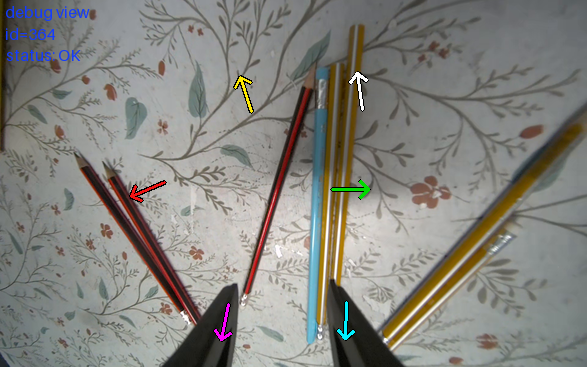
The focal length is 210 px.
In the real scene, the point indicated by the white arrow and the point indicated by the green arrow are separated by 62 millimetres, point to point.
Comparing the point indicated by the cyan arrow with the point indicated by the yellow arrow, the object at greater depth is the point indicated by the yellow arrow.
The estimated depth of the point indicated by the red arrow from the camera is 183 millimetres.
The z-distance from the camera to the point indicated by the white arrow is 109 millimetres.
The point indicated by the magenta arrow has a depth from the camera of 67 millimetres.
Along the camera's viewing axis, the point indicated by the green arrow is 127 millimetres out.
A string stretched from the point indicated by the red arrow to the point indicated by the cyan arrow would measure 196 millimetres.
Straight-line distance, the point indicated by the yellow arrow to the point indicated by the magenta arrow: 125 millimetres.
